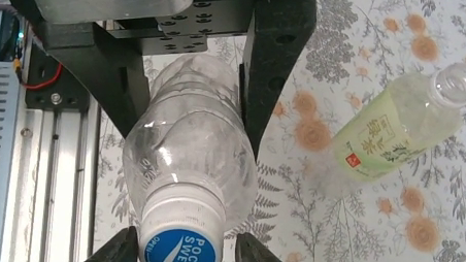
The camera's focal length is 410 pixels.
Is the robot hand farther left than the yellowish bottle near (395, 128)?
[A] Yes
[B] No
A
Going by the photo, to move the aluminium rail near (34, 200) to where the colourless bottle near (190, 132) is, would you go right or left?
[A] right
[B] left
A
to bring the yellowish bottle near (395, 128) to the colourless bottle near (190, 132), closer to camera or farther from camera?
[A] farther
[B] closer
B
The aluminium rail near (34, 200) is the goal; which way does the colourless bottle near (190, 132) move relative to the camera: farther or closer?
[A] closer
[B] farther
B
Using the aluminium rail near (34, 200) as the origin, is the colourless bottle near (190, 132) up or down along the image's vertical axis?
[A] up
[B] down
A
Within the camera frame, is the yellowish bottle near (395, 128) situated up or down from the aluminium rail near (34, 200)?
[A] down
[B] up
B
